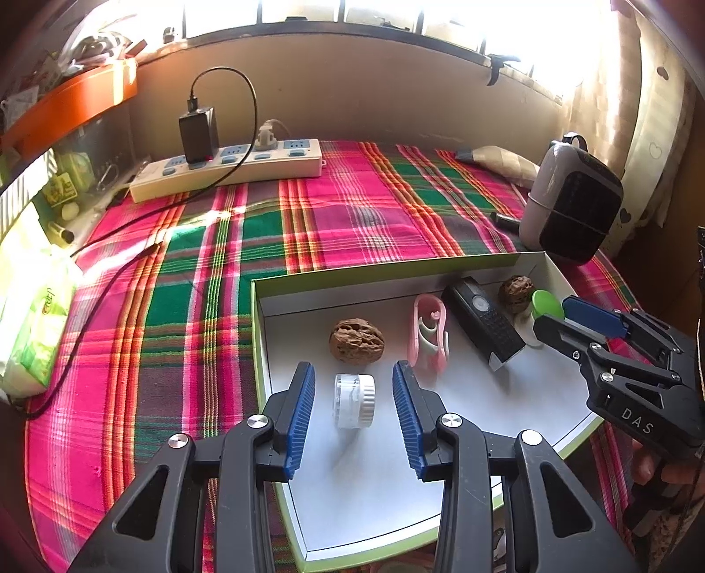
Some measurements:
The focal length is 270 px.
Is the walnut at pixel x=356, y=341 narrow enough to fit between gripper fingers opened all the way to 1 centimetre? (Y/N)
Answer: N.
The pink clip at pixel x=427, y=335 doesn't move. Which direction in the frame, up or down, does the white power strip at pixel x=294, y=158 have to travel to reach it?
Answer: Down.
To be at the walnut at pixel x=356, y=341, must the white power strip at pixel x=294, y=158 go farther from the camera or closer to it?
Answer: Closer.
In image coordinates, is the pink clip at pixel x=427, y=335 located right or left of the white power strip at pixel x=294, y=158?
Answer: Right.
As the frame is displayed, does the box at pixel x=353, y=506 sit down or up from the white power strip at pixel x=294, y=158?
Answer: Down.
